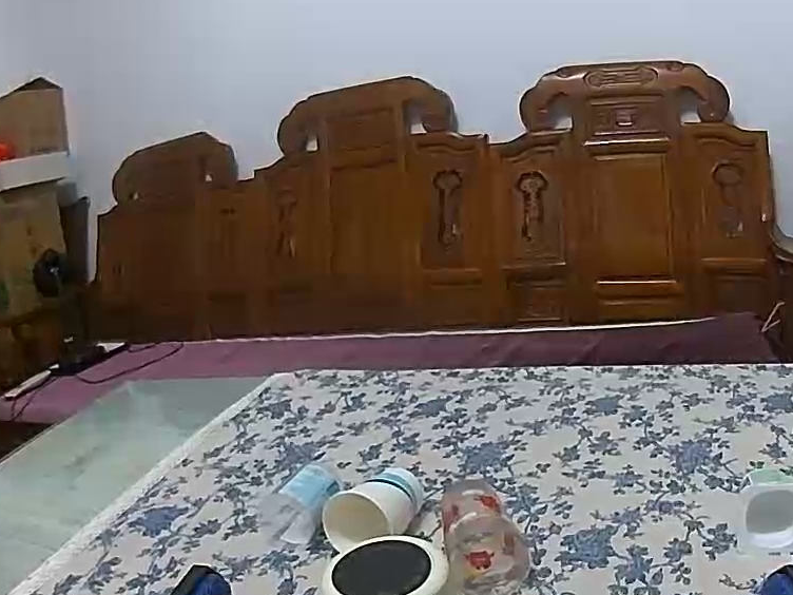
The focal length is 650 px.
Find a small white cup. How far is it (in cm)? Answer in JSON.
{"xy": [379, 509], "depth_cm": 53.9}
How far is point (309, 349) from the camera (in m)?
1.598
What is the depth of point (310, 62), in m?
1.644
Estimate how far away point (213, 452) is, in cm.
80.5
